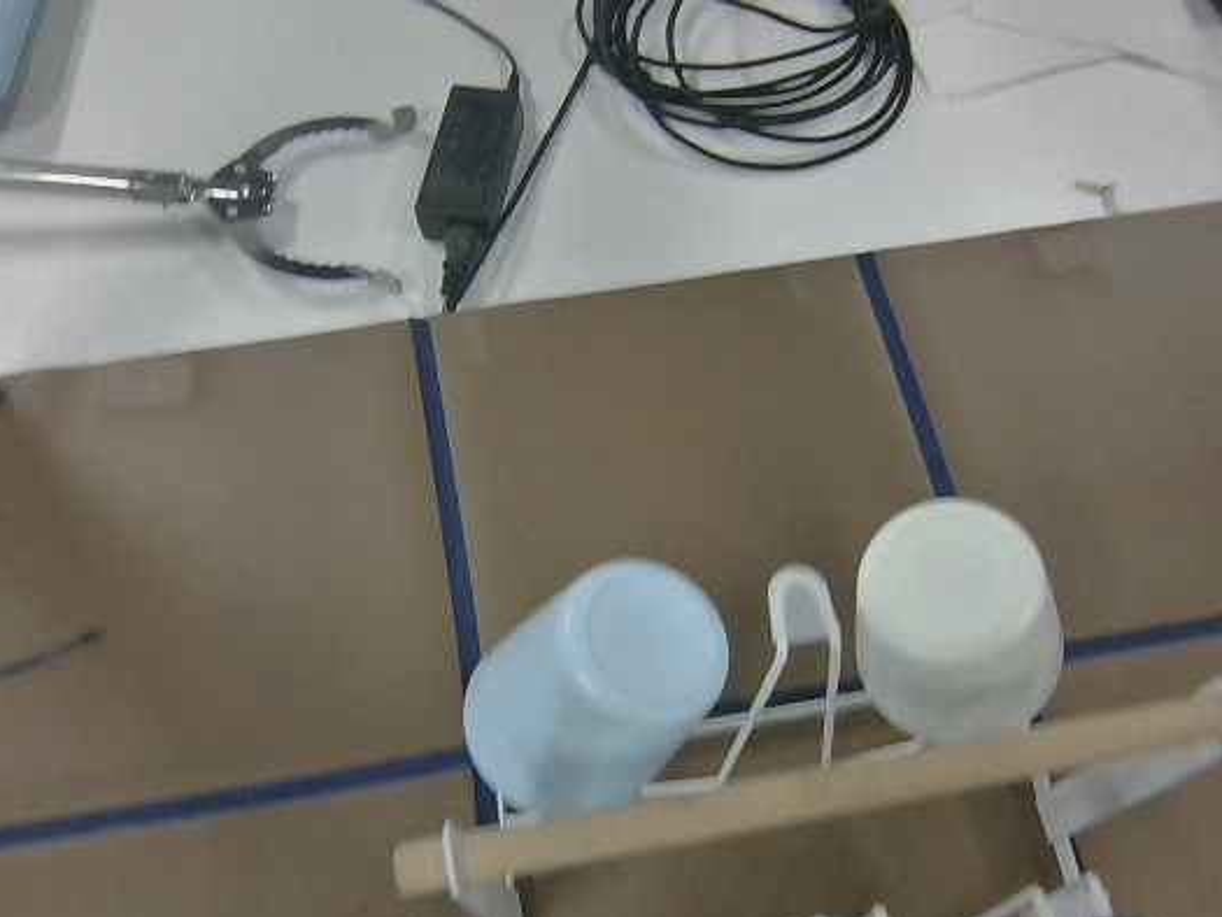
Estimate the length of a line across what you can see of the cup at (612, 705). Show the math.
Actual size ≈ 6.3 cm
Edge pixels: (527, 620), (666, 759)
Apparent size = √((666 - 527)² + (759 - 620)²) = 197 px
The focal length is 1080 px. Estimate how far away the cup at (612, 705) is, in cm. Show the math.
Depth = focal length · actual size / apparent size = 1080 · 6.3 / 197 = 34.5 cm
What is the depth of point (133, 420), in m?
0.533
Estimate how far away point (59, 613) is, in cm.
49.5
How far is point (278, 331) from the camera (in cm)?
64.0
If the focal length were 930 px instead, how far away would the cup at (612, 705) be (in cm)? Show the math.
Depth = focal length · actual size / apparent size = 930 · 6.3 / 197 = 29.7 cm
